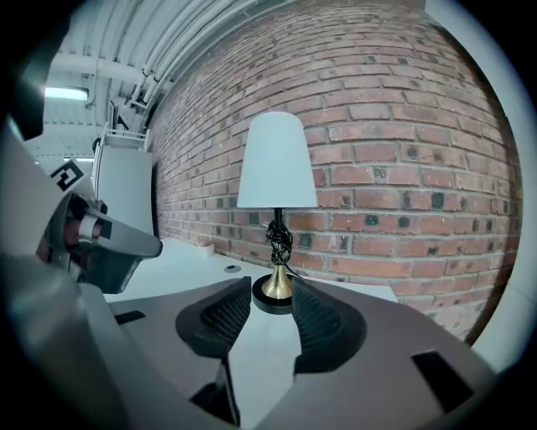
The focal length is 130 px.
The width of the white shade at x=277, y=178 is 0.116 m.
